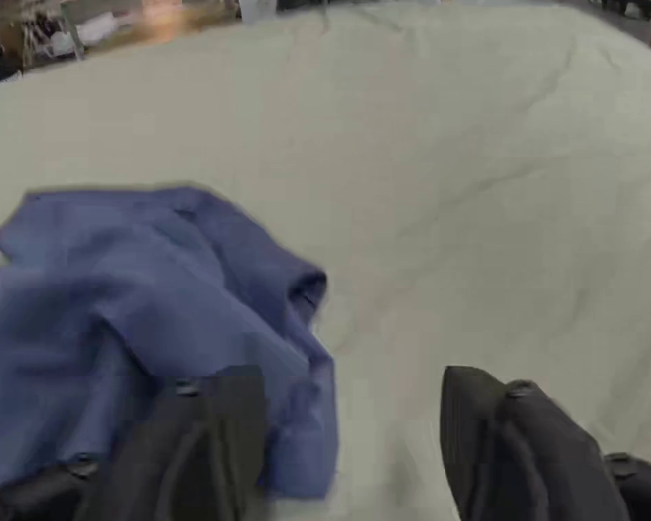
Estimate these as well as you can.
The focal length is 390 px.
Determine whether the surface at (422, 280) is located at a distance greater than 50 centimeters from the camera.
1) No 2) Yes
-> 1)
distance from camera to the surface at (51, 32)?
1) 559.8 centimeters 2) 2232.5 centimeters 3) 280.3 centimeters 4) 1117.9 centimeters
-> 3)
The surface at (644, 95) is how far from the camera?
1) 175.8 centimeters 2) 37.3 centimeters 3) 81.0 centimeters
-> 2)
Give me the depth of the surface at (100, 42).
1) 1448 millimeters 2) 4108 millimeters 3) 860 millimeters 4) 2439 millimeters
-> 1)
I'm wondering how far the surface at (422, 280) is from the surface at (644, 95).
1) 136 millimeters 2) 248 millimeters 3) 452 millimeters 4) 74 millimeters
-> 3)
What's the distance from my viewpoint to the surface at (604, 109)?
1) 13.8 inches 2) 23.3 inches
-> 1)
